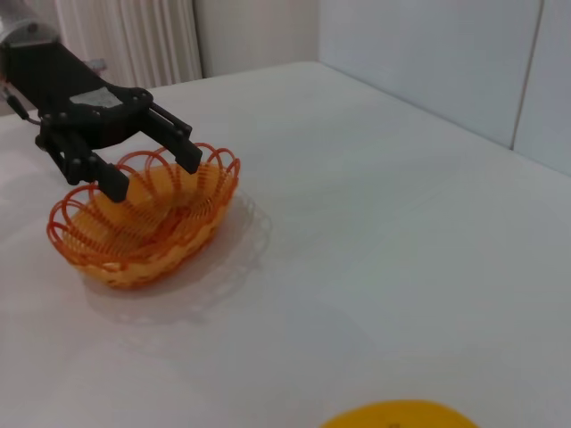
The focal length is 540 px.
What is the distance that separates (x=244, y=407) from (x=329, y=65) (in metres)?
0.63

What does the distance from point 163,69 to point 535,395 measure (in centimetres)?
157.3

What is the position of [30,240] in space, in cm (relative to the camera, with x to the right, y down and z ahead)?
(-21.1, 2.0, 44.3)

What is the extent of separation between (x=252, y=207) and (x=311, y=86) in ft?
1.08

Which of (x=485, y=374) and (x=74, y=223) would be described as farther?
(x=74, y=223)

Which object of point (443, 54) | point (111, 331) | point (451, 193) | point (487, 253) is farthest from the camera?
point (443, 54)

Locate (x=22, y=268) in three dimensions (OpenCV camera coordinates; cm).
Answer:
(-20.2, 4.0, 41.0)

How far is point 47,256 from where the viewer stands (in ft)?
1.39

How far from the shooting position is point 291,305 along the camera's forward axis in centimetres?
36.4

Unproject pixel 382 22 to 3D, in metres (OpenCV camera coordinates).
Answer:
(0.114, -0.242, 0.684)

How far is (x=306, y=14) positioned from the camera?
106.9 cm

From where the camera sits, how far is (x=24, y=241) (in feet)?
1.45

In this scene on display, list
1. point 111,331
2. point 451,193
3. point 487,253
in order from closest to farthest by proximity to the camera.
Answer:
point 111,331
point 487,253
point 451,193

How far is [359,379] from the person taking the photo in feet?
1.01

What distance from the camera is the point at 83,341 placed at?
0.34m

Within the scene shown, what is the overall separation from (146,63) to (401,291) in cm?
145.2

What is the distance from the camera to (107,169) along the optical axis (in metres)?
0.37

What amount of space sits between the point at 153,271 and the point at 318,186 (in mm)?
185

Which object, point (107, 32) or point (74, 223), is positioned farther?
point (107, 32)

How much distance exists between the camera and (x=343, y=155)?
558 mm

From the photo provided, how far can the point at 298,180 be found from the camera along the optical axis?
1.686ft

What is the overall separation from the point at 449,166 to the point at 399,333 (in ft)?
0.79

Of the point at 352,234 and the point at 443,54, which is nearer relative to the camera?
the point at 352,234
